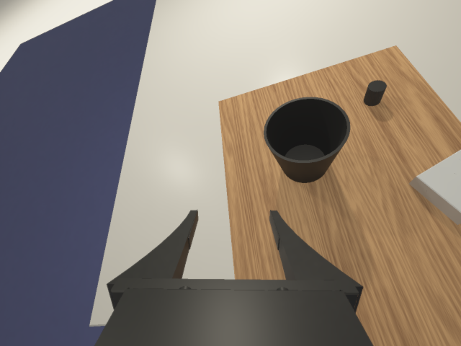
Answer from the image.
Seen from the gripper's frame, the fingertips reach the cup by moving 102 mm to the right, 19 mm up and 175 mm forward.
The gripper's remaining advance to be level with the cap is 189 mm.
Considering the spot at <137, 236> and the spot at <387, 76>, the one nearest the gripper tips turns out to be the spot at <137, 236>.
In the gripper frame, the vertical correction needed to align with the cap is 76 mm up.
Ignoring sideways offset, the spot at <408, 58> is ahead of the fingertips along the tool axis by 252 mm.
